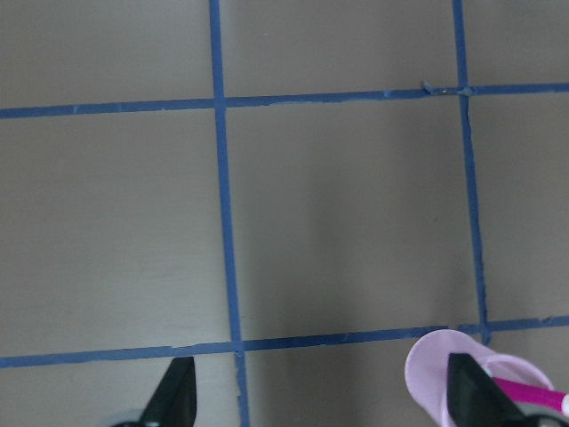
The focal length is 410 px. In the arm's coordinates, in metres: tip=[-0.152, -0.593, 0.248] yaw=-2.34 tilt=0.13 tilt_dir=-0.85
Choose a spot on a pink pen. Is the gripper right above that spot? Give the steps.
Pink pen: at (522, 393)
Going straight down, the gripper lands at: (299, 276)
Offset right in the image ≈ 0.166 m
Offset up in the image ≈ -0.079 m
Image right, in the arm's axes = (cos(yaw), sin(yaw)) = (cos(-2.34), sin(-2.34)) = (-0.696, -0.718)
Image up, in the arm's axes = (-sin(yaw), cos(yaw)) = (0.718, -0.696)
Move = offset right × image right + offset up × image up = 0.166 × (-0.696, -0.718) + (-0.079) × (0.718, -0.696) = (-0.172, -0.064) m
Goal = tip + move = (-0.152, -0.593) + (-0.172, -0.064) = (-0.324, -0.657) m
Distance to move = √((-0.172)² + (-0.064)²) = 0.184 m
Lined up (within 0.02 m)? 0.184 ≥ 0.02, so no
